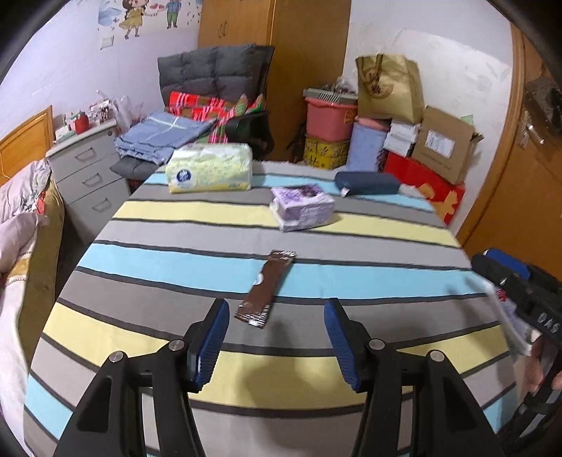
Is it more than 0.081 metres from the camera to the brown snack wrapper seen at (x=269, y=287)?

yes

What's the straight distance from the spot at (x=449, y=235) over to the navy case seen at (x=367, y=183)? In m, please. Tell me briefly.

About 0.186 metres apart.

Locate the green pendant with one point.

I'd need a view that shows the green pendant, and this one doesn't.

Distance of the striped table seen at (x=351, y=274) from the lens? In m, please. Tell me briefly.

Maybe 0.223 metres.

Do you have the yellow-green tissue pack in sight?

yes

